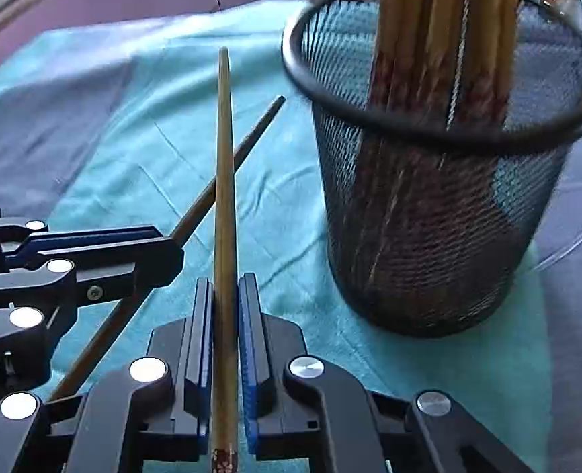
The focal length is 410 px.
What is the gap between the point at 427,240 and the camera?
0.104 metres

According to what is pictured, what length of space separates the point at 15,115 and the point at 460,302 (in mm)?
353

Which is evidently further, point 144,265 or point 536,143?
point 144,265

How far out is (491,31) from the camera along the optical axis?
0.102 m

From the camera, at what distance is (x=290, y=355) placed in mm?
91

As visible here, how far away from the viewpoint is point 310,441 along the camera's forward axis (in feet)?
0.240

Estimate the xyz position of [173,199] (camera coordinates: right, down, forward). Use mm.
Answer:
(-60, -19, 204)

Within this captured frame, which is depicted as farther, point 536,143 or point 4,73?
point 4,73

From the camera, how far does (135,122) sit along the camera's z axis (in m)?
0.246

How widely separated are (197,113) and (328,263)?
13.4cm

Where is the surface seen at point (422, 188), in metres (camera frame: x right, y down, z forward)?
(0.029, -0.010, 0.088)

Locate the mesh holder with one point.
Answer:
(440,208)

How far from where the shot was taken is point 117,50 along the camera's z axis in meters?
0.313

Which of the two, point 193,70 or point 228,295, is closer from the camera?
point 228,295

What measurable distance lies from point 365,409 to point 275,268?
0.336ft

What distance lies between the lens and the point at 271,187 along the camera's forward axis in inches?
7.80

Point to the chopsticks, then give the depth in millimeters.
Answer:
(224, 193), 136 millimeters

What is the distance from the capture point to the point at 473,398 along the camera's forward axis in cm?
12.7

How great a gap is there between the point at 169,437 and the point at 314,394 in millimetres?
29
